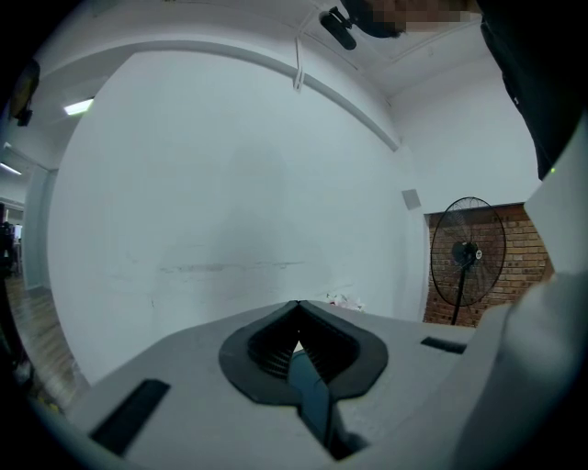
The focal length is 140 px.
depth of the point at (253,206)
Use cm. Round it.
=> ~47 cm
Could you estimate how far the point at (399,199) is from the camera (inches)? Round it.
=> ~45 in
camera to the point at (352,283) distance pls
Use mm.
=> ~710 mm
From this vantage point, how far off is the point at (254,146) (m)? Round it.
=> ~0.47 m
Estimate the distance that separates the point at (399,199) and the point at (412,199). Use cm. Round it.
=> ~19 cm
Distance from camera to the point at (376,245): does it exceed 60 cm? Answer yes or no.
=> yes
